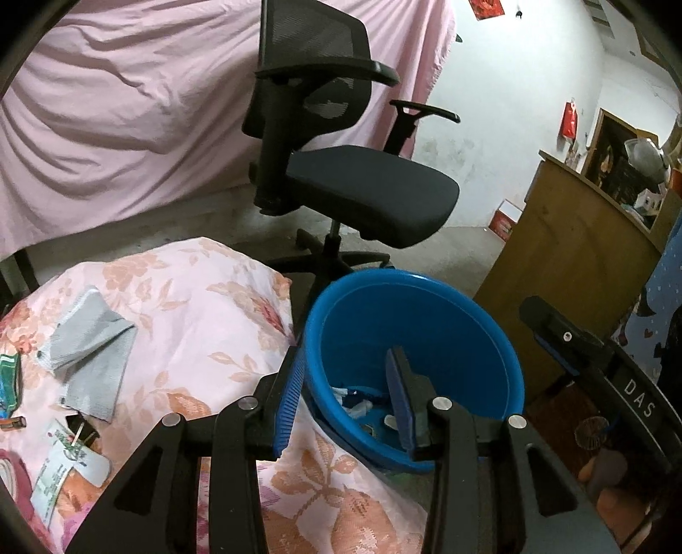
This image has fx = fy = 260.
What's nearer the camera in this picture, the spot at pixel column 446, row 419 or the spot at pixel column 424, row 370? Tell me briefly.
Going with the spot at pixel column 446, row 419.
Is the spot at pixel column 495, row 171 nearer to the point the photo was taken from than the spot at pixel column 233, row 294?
no
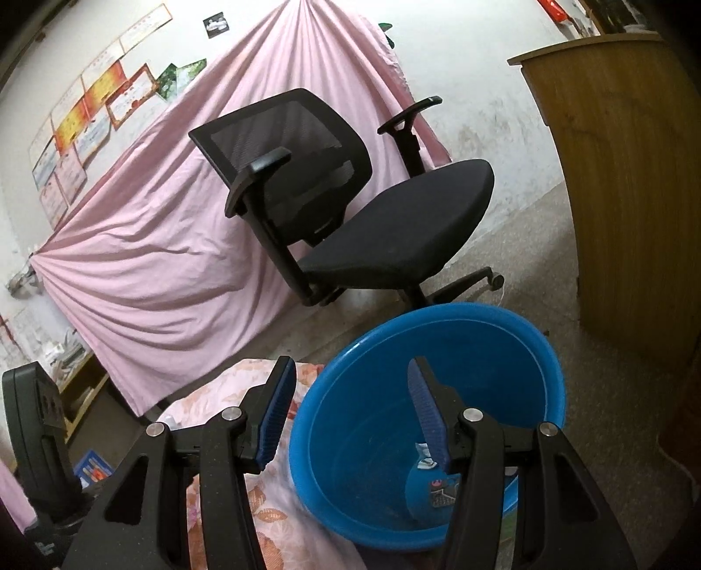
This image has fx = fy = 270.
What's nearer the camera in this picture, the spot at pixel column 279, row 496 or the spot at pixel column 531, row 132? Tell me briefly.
Going with the spot at pixel column 279, row 496.
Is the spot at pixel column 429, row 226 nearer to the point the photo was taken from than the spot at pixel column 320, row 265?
yes
